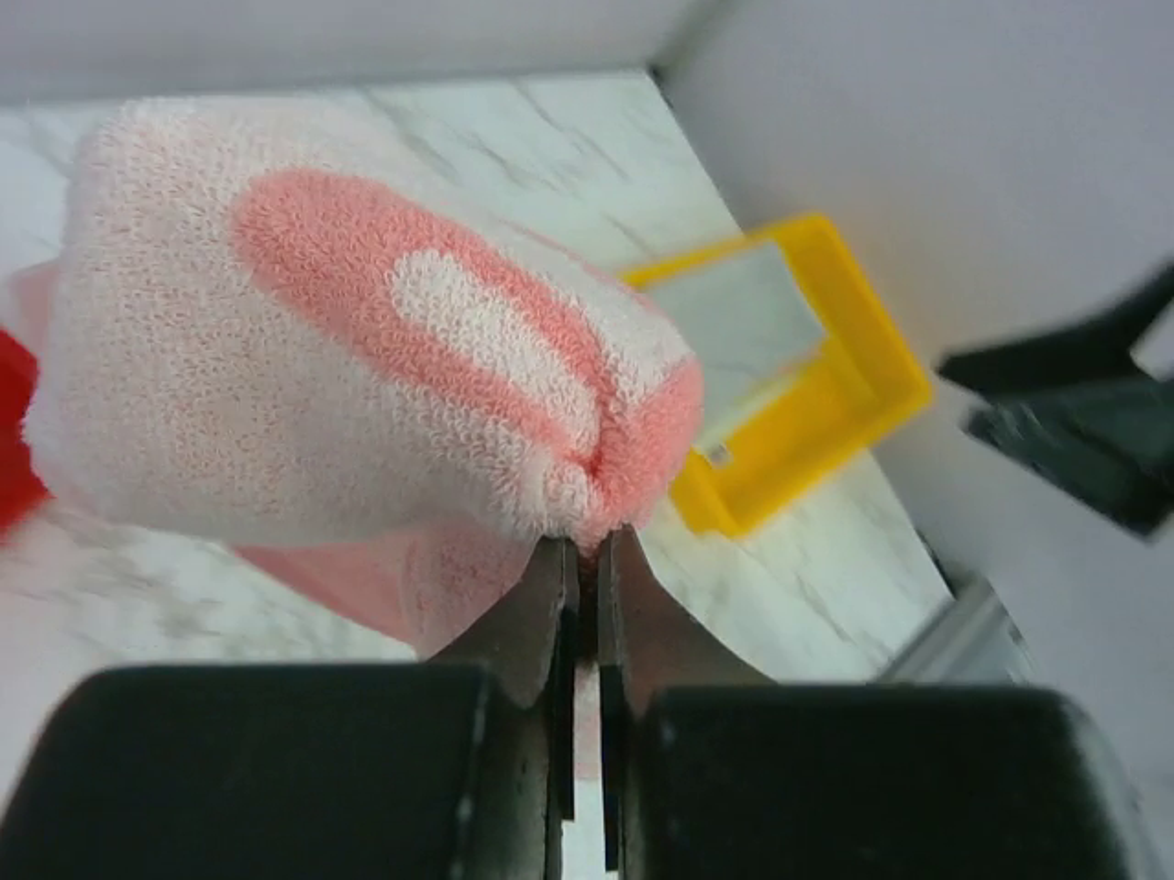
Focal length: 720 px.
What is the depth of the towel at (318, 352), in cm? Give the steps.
Real span ~ 12.5 cm
Endpoints: (65, 243), (658, 498)
Span in the image = sqrt((658 - 65)**2 + (498 - 243)**2) = 646 px
Distance from the camera = focal length * real span / span in the image = 720 * 12.5 / 646 = 13.9 cm
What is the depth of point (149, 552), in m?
0.433
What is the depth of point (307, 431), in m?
0.144
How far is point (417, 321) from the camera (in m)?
0.134
